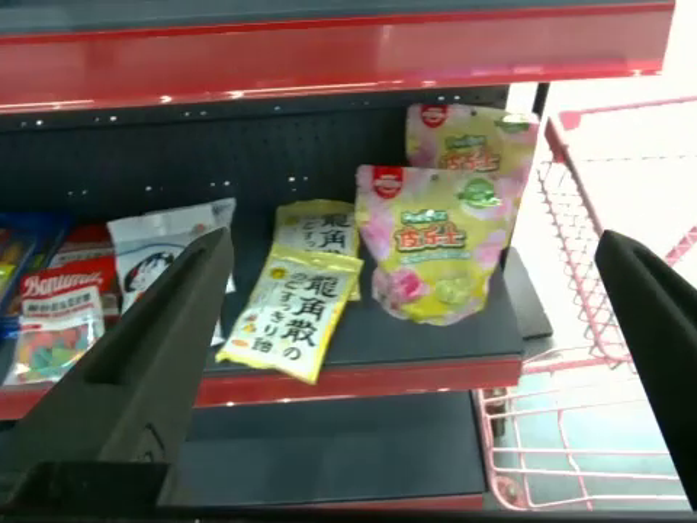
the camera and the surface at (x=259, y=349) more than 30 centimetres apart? Yes
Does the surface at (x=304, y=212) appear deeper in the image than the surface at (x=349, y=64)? Yes
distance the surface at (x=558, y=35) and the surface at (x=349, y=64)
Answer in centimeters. 12.4
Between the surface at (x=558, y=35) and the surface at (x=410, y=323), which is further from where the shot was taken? surface at (x=410, y=323)
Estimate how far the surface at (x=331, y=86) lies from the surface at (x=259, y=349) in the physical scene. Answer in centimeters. 38.0
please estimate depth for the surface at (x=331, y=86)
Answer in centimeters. 28.3
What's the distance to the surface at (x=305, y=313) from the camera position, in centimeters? 61.2
